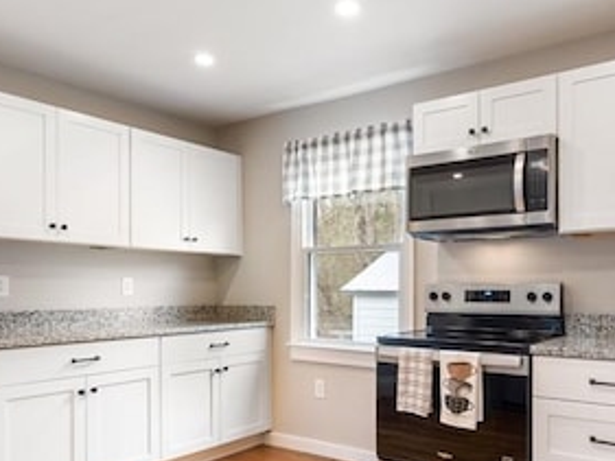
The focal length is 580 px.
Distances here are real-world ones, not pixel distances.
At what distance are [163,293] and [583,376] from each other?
9.32 feet

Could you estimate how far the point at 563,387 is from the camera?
7.60ft

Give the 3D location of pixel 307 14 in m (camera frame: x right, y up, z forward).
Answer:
(0.01, 0.98, 2.80)

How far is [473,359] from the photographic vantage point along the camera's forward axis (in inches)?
97.9

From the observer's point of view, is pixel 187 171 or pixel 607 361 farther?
pixel 187 171

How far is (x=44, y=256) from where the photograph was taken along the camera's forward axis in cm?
348

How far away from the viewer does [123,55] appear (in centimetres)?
330

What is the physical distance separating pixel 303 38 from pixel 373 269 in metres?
1.49

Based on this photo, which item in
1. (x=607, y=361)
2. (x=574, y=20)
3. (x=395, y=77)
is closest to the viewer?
(x=607, y=361)

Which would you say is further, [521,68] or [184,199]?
[184,199]

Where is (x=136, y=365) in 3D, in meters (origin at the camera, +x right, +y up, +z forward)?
(-0.95, -0.78, 3.24)

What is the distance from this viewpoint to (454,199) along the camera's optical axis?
2904 millimetres

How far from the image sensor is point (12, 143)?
3.10 meters

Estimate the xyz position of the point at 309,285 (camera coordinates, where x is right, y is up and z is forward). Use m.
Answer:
(0.02, -0.40, 4.03)

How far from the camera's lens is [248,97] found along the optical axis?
13.0 feet

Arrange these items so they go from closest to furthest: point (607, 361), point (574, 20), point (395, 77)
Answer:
point (607, 361) → point (574, 20) → point (395, 77)

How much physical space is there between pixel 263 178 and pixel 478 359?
2.32m

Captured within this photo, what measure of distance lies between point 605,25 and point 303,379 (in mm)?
2719

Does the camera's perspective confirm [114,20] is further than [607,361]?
Yes

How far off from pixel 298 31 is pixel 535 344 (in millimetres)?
1876

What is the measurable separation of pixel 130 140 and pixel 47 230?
774mm

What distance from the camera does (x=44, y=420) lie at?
2.82 metres

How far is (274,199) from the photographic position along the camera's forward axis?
4233 mm
